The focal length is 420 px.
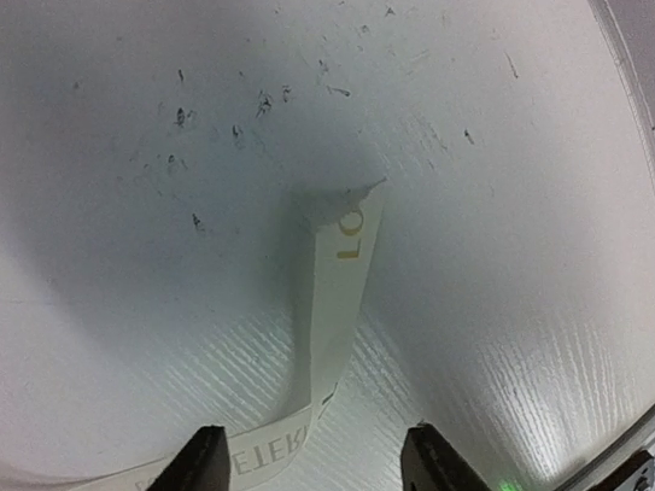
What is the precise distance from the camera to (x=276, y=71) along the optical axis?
0.389 ft

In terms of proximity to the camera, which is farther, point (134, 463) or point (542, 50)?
point (134, 463)

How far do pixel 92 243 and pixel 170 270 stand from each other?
0.03m

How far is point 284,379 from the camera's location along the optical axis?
0.15 m

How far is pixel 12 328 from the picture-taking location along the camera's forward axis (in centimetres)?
12.8

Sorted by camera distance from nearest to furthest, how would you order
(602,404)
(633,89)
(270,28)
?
(270,28), (633,89), (602,404)

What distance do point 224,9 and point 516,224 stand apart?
0.419 ft

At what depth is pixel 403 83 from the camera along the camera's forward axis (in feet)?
0.41

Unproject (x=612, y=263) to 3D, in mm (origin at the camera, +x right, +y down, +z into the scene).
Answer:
(134, 9, 164)

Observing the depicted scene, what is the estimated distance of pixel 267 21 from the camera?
11.3cm

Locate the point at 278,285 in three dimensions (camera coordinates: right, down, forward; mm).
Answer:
(-17, 14, 140)

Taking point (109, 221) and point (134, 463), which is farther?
point (134, 463)

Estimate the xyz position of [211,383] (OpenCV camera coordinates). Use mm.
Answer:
(-44, 52, 148)

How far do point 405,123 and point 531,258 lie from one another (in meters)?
0.08

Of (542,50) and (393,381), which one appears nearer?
(542,50)

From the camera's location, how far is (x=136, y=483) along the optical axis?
0.524ft

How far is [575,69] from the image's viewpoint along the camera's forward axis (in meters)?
0.13

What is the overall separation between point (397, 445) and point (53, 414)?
0.15 metres

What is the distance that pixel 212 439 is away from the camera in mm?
90

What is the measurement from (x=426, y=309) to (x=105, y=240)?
117 millimetres

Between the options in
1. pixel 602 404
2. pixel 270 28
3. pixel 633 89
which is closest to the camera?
pixel 270 28

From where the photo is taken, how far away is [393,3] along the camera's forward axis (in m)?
0.12

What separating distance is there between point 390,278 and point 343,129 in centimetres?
5.4
